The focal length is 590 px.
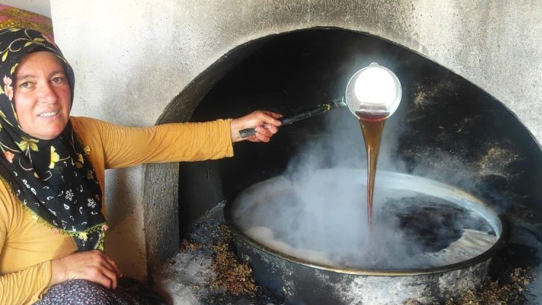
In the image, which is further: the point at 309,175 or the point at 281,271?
the point at 309,175

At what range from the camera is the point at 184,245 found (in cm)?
275

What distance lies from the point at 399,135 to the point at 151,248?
1.37 m

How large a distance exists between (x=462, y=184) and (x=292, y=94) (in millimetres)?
978

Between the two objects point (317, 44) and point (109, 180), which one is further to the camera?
point (317, 44)

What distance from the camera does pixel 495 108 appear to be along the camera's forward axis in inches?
108

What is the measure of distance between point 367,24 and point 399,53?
3.01ft

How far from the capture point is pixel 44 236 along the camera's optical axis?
1925 millimetres

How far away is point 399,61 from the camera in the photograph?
2793 millimetres

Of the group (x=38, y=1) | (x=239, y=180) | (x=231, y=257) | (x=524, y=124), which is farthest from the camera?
(x=38, y=1)

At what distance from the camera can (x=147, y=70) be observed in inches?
90.2

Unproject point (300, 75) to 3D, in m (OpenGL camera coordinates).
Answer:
(0.15, 0.39, -3.02)

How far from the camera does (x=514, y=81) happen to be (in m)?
1.75

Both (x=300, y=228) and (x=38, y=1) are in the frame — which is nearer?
(x=300, y=228)

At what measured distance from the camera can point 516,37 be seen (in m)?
1.72

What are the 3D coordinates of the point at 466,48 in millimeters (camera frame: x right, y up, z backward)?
(589, 311, -1785)

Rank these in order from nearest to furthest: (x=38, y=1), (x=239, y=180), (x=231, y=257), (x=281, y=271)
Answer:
(x=281, y=271)
(x=231, y=257)
(x=239, y=180)
(x=38, y=1)

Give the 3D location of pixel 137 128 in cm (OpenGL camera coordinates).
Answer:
(-50, 9, -224)

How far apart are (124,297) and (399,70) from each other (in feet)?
5.31

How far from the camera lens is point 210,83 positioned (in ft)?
8.11

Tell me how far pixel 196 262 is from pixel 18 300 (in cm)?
90

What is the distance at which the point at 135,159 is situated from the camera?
2.24m

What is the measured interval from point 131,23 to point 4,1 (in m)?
2.62
